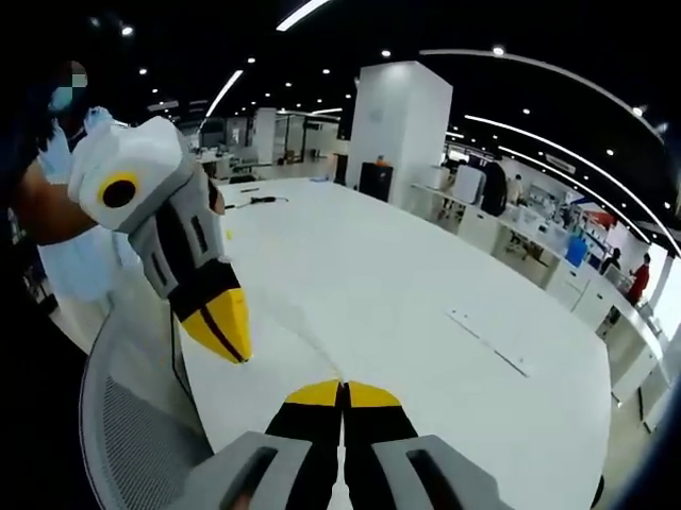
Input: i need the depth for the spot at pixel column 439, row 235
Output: 103.0 cm.
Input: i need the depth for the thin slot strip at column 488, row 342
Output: 44.9 cm.
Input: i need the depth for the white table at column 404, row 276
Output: 65.5 cm.
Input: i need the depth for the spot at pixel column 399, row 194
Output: 275.1 cm.
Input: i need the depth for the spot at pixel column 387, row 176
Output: 259.6 cm.
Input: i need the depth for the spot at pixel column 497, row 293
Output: 64.5 cm.
